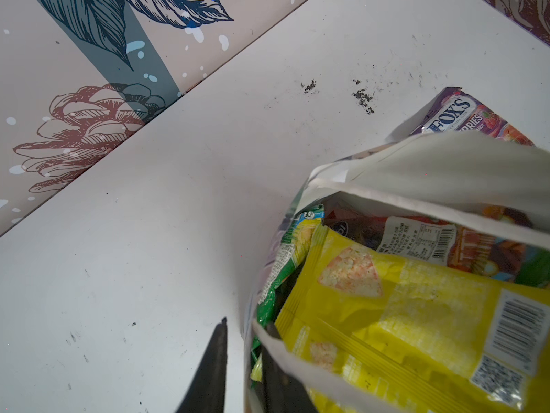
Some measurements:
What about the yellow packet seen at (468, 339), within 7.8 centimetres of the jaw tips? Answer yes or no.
No.
